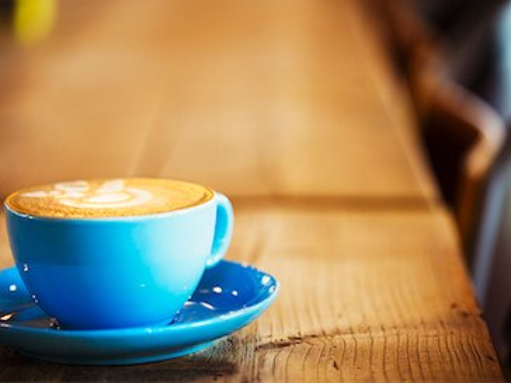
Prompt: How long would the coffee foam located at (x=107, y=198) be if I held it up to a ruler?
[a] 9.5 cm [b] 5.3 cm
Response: [a]

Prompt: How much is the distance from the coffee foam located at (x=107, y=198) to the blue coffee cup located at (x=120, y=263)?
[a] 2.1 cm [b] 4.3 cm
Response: [b]

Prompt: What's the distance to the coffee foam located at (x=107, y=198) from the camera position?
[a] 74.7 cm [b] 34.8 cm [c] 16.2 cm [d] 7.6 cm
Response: [a]

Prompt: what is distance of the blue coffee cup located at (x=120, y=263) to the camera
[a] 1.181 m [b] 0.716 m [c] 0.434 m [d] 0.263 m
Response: [b]

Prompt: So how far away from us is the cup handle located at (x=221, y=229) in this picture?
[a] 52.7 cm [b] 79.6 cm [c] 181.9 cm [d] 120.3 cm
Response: [b]

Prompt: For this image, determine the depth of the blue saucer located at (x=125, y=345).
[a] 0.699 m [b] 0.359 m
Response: [a]

